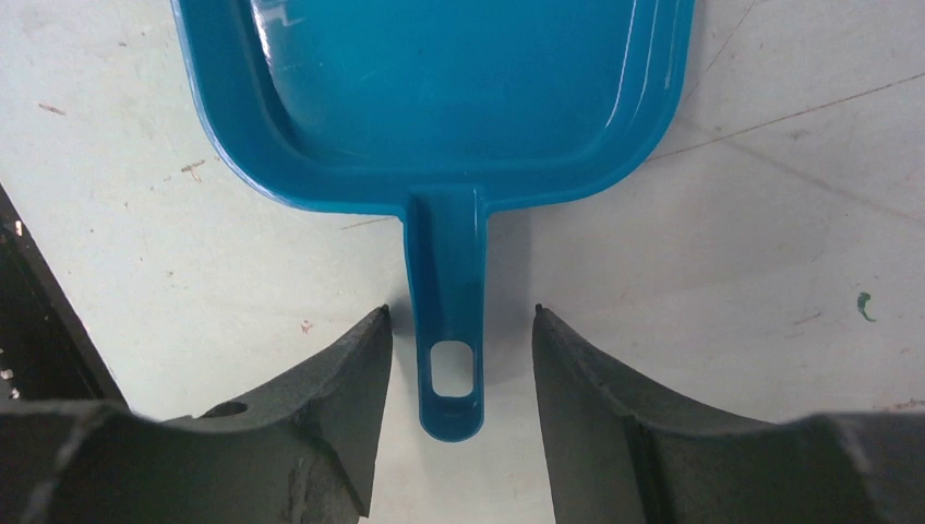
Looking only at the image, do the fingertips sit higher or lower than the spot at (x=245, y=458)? The fingertips are higher in the image.
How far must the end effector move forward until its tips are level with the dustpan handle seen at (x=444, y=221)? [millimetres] 6 mm in the pointing direction.
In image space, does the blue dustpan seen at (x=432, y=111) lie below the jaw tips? No.
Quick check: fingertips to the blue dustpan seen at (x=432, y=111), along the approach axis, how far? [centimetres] Roughly 3.3 cm ahead of the tips.
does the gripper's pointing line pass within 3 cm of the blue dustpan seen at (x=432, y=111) no
